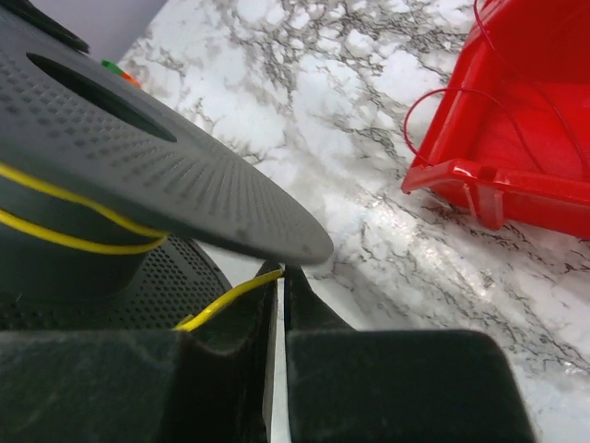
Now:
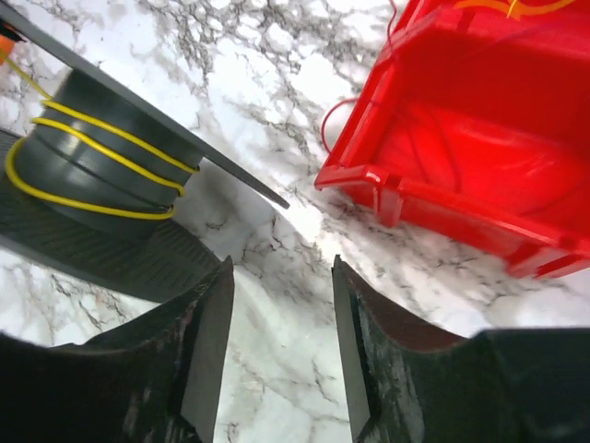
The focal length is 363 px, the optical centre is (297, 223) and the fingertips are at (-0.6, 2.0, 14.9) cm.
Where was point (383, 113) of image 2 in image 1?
[477, 100]
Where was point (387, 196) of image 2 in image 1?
[483, 192]
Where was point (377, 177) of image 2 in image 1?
[467, 172]
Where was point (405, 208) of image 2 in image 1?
[510, 204]
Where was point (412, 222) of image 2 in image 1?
[523, 221]
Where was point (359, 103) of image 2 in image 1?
[447, 94]
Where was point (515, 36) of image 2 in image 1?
out of view
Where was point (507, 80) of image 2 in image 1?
out of view
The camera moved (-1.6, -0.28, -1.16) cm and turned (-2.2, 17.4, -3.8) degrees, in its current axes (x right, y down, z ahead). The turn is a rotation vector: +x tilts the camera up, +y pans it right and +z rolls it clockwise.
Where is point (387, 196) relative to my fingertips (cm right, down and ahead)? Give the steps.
Match in image 1: (483, 192)
Lens distortion: small
Without the rotation = (483, 192) rotated by (2.2, -17.4, 3.8) degrees = (362, 189)
Parallax in x = 362 - 387 = -25 px
Pixels from centre = 362 - 297 = 65 px
Depth = (focal length * move right - pixels from centre * move ahead) / parallax = (363 * (-1.6) - 65 * (-1.16)) / (-25) = (-580.8 - (-75.4)) / (-25) = -505.4 / (-25) = 20.2 cm
Right of the camera = (x - centre x) * depth / focal length = (387 - 297) * 20.2 / 363 = 5.0 cm
Down from the camera = (y - centre y) * depth / focal length = (196 - 223) * 20.2 / 363 = -1.5 cm
Offset = (right, down, depth) - fingertips = (5.0, -1.5, 20.2) - (-0.6, 2.0, 14.9) = (5.6, -3.5, 5.3) cm
Between the fingers? no
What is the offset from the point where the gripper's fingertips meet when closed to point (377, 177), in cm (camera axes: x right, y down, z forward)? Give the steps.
Match in image 1: (467, 172)
Lens distortion: small
Without the rotation = (467, 172) rotated by (2.2, -17.4, 3.8) degrees = (350, 170)
Parallax in x = 350 - 377 = -27 px
Pixels from centre = 350 - 297 = 53 px
Depth = (focal length * move right - pixels from centre * move ahead) / parallax = (363 * (-1.6) - 53 * (-1.16)) / (-27) = (-580.8 - (-61.48)) / (-27) = -519.32 / (-27) = 19.2 cm
Right of the camera = (x - centre x) * depth / focal length = (377 - 297) * 19.2 / 363 = 4.2 cm
Down from the camera = (y - centre y) * depth / focal length = (177 - 223) * 19.2 / 363 = -2.4 cm
Offset = (right, down, depth) - fingertips = (4.2, -2.4, 19.2) - (-0.6, 2.0, 14.9) = (4.8, -4.4, 4.3) cm
Between the fingers? no
